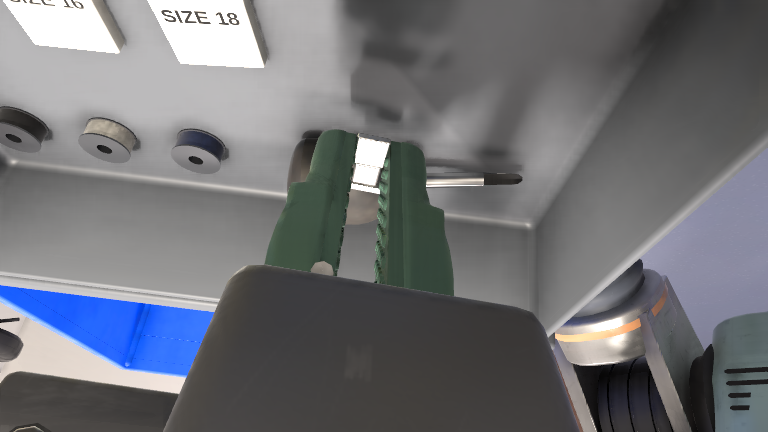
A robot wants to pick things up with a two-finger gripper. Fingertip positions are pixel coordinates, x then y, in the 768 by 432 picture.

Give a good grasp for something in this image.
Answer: [[160, 145], [240, 149]]

